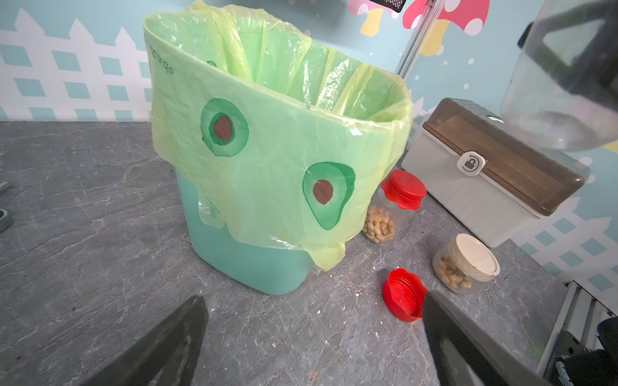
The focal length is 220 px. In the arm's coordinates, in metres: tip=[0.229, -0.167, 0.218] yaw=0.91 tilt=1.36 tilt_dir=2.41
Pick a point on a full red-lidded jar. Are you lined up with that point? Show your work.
Full red-lidded jar: at (390, 206)
Spot straight below the gripper: below the picture
Offset right in the picture: about 0.175 m
Offset up in the picture: about 0.222 m
Picture right, in the arm's axes = (cos(yaw), sin(yaw)) = (cos(0.91), sin(0.91)) = (0.614, 0.790)
Picture up, in the arm's axes = (-sin(yaw), cos(yaw)) = (-0.790, 0.614)
Move = offset right * picture right + offset up * picture up = 0.175 * (0.614, 0.790) + 0.222 * (-0.790, 0.614) = (-0.068, 0.275) m
Goal = tip + move = (0.229, -0.167) + (-0.068, 0.275) = (0.161, 0.108) m
Distance to move = sqrt((-0.068)^2 + 0.275^2) = 0.283 m
Lined up (within 0.02 m)? 0.283 >= 0.02, so no
